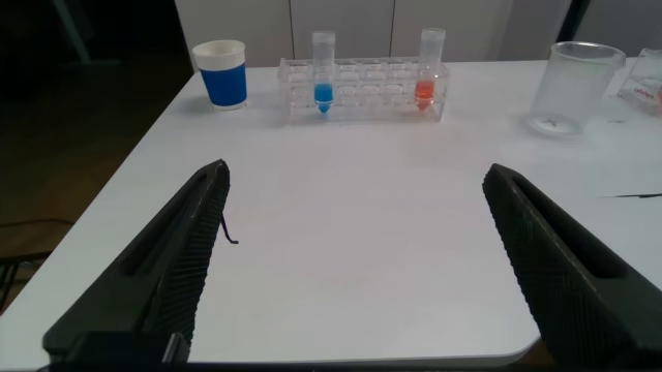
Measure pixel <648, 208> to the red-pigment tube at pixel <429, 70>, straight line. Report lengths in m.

0.293

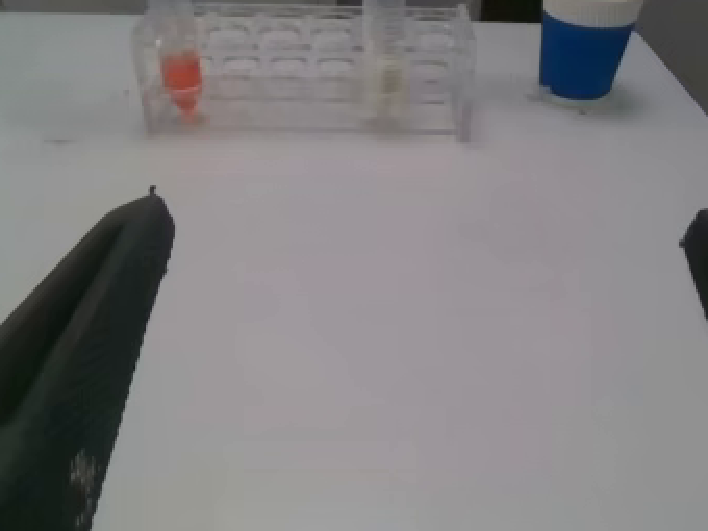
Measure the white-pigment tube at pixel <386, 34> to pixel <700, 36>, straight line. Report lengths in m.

1.351

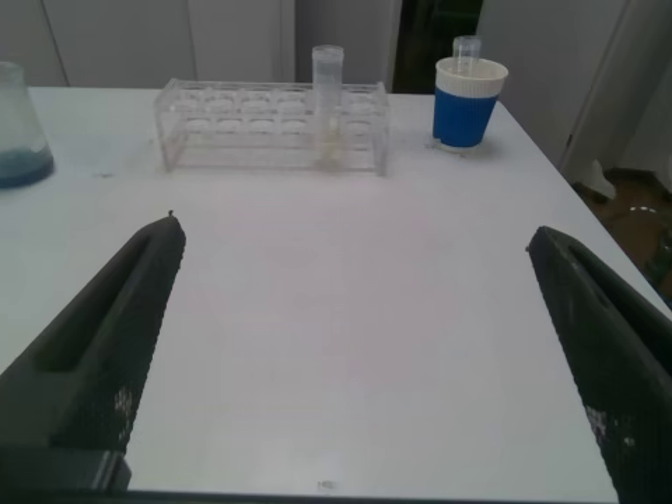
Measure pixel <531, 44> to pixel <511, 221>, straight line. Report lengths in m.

1.289

